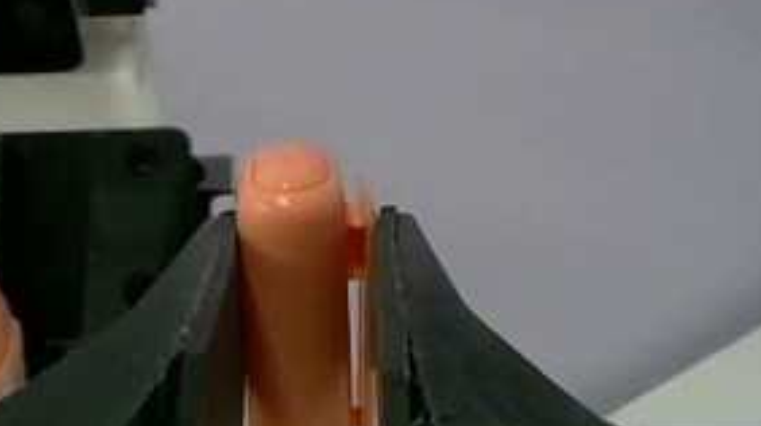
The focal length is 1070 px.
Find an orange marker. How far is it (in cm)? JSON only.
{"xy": [298, 222], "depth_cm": 12.6}
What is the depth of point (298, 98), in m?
0.76
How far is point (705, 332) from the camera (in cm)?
78.7
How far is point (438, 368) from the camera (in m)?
0.09
